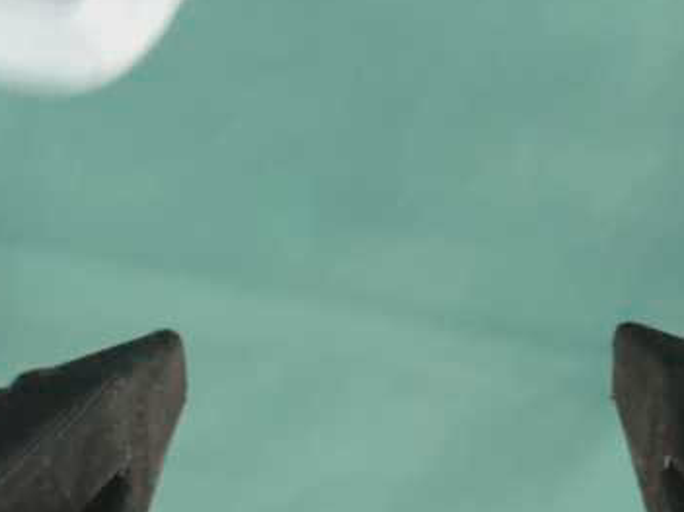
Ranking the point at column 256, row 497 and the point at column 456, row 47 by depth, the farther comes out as the point at column 256, row 497.
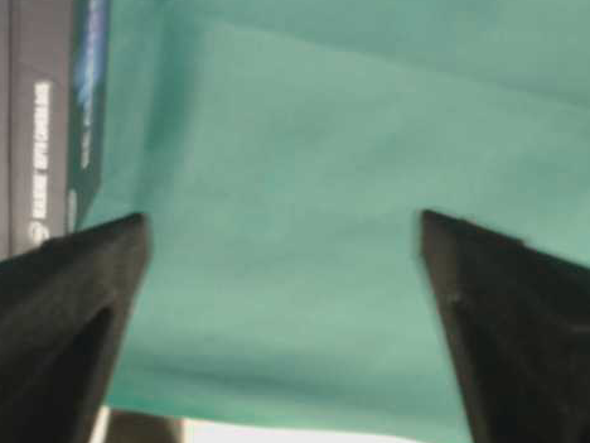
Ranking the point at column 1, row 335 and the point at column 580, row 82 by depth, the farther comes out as the point at column 580, row 82.
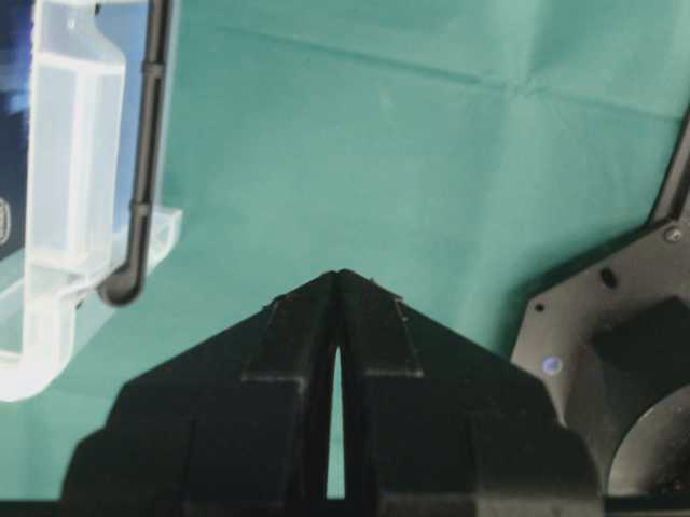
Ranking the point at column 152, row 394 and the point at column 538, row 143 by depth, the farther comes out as the point at column 538, row 143.
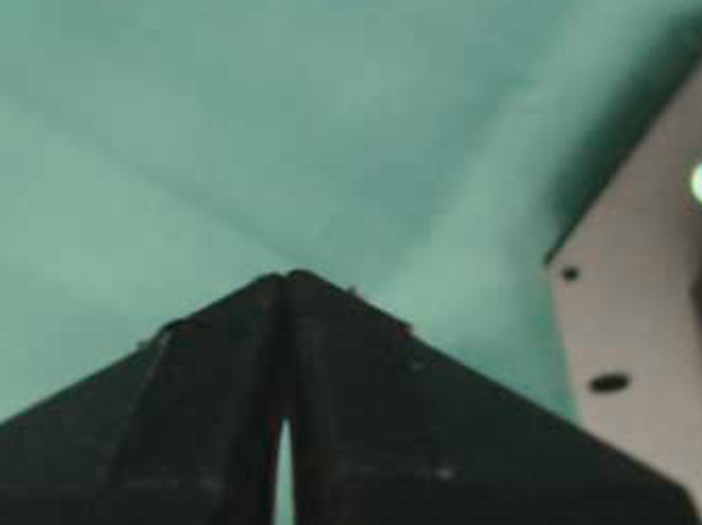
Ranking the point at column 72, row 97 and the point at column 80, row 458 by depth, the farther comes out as the point at column 72, row 97.
